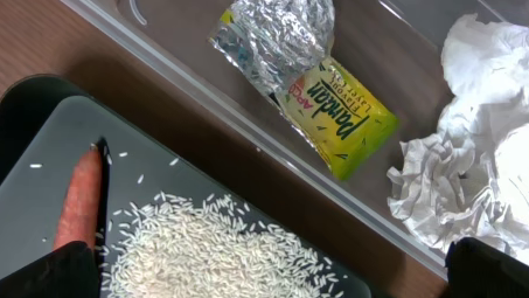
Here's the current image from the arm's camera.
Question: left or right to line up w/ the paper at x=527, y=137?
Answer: right

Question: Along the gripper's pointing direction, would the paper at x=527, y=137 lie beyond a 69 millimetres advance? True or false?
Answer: true

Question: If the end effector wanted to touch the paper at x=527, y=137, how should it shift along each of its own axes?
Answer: right by 142 millimetres, down by 24 millimetres and forward by 112 millimetres

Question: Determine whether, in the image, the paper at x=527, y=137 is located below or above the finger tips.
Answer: above

